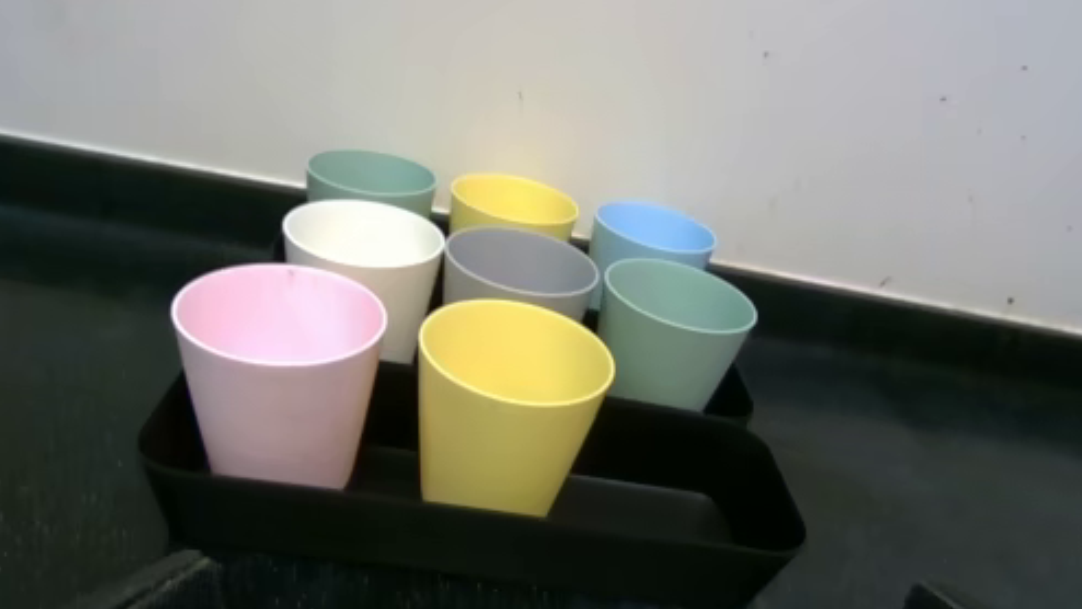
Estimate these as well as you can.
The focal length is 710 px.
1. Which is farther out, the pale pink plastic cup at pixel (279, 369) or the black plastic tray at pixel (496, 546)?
the black plastic tray
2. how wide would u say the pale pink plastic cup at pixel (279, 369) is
67mm
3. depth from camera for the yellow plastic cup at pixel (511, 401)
247mm
